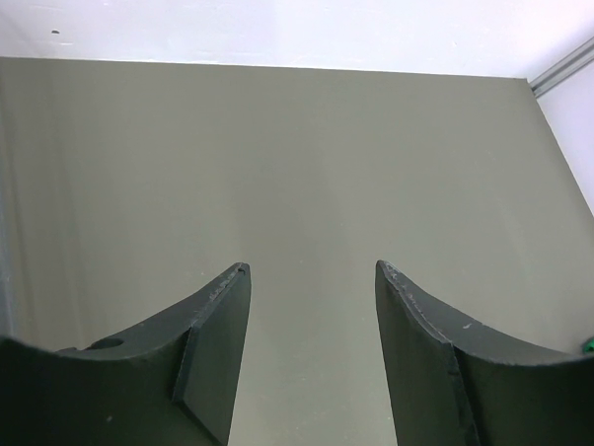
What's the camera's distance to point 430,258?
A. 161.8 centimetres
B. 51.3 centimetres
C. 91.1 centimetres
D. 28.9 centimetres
B. 51.3 centimetres

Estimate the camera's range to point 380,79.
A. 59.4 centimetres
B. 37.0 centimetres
A. 59.4 centimetres

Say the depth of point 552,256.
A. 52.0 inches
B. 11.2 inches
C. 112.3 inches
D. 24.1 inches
D. 24.1 inches

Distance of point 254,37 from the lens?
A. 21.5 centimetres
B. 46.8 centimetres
B. 46.8 centimetres

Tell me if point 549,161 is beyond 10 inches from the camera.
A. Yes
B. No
A. Yes

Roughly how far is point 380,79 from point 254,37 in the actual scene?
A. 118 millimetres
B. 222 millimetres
B. 222 millimetres

